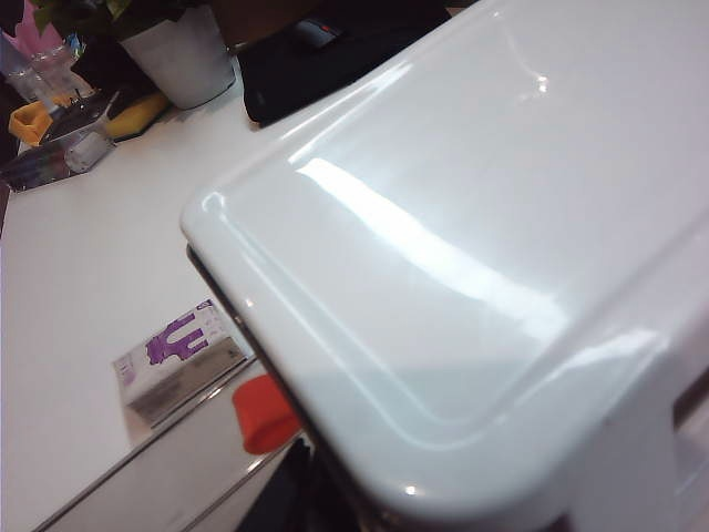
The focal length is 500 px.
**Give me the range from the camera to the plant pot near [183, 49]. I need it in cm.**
Approx. 78.7 cm.

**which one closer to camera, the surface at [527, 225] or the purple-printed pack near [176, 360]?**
The surface at [527, 225].

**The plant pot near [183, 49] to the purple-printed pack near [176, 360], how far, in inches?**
Approx. 25.1 in.

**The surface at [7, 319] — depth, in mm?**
Approx. 525 mm.

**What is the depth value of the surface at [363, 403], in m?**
Approx. 0.077 m.

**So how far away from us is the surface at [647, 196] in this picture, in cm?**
Approx. 8.7 cm.

